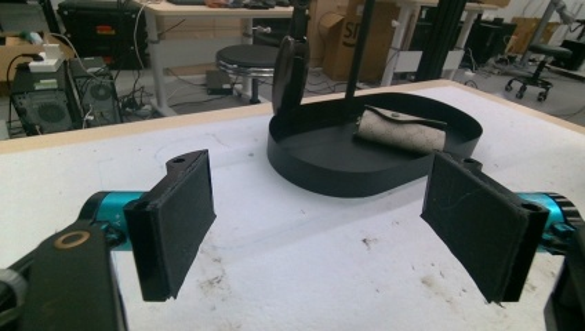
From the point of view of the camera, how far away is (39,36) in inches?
70.73

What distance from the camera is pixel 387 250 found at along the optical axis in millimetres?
234

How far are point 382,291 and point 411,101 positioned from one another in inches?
13.44

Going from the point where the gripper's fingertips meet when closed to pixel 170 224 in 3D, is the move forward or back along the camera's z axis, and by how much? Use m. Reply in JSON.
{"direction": "back", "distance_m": 0.037}

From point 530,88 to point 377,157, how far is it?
3915 mm

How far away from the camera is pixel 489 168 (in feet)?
1.167

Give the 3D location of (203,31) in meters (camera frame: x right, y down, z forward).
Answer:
(-0.513, -0.774, 1.714)

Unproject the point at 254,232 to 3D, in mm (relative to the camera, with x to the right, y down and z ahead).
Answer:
(-30, 53, 237)

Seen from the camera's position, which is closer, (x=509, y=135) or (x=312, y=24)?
(x=509, y=135)

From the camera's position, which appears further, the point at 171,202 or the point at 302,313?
the point at 302,313

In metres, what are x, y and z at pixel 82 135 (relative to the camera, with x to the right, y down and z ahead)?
(-0.235, -0.033, 0.332)

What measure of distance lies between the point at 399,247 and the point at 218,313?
14.4 centimetres

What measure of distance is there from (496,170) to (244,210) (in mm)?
302

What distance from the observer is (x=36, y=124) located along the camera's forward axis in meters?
1.137

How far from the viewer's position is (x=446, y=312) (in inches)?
7.65

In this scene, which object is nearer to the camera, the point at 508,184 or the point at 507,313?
the point at 507,313

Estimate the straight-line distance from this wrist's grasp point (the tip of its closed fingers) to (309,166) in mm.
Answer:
160

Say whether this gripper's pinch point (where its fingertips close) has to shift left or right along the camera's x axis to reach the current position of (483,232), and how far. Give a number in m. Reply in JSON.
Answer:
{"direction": "right", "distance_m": 0.041}

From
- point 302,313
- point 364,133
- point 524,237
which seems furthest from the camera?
point 364,133

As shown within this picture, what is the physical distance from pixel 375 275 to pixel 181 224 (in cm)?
17.1

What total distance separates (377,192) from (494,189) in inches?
8.47

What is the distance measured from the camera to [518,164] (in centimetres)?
37.1

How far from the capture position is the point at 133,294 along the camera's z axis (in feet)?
0.607

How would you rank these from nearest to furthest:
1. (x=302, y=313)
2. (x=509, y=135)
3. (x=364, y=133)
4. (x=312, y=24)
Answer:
1. (x=302, y=313)
2. (x=364, y=133)
3. (x=509, y=135)
4. (x=312, y=24)

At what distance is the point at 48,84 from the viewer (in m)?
1.123

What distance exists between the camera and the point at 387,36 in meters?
2.552

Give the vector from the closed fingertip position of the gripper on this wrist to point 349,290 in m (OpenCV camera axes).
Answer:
(0.029, 0.077, 0.088)
